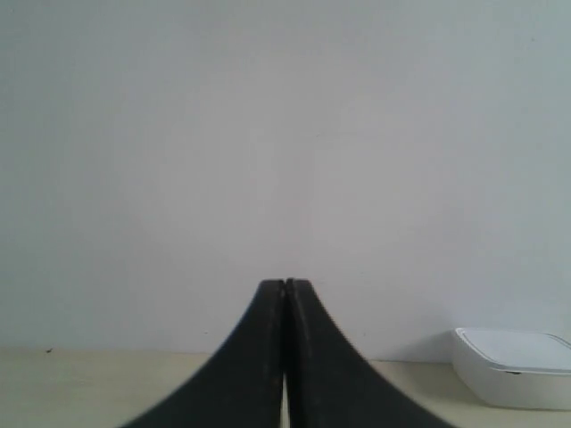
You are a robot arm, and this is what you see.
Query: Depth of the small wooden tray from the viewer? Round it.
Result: not found
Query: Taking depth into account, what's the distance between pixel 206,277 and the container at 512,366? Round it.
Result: 44 cm
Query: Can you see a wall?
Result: yes
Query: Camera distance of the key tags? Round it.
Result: not in view
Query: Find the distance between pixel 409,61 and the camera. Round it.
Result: 63 cm
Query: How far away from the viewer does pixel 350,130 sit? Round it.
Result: 64 cm
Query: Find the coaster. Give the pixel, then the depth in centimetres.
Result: not in the image
